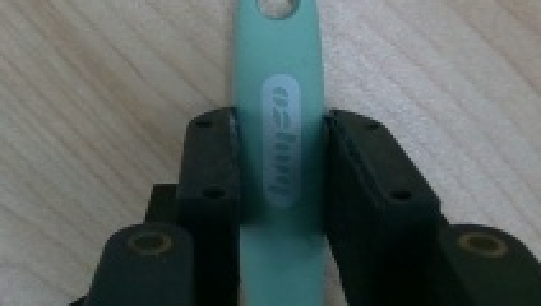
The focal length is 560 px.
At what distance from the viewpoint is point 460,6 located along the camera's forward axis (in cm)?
10.9

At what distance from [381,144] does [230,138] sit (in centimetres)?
2.2

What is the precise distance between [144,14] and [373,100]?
0.157ft

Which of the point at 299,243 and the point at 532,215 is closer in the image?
the point at 299,243

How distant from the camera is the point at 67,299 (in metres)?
0.111

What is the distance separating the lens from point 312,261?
0.093 meters

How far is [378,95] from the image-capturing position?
110 mm

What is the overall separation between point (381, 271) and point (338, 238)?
1.4 centimetres

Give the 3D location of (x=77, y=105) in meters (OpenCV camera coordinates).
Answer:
(-0.038, -0.009, 0.105)

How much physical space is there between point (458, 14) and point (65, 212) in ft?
0.284

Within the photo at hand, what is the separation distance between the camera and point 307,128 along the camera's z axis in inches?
3.54

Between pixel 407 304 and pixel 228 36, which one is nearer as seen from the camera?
pixel 407 304

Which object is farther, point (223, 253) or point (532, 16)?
point (532, 16)

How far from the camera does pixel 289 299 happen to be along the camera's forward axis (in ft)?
0.306

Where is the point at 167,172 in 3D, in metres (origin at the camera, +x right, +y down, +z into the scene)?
(-0.021, 0.004, 0.109)

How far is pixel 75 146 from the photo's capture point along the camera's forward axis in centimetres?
10.7

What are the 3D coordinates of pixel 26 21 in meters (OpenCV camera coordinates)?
(-0.047, -0.025, 0.102)

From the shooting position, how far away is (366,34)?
0.355ft

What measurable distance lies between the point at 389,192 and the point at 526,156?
55 mm

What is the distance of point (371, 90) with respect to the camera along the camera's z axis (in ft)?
0.361

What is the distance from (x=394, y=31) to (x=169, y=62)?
0.145ft
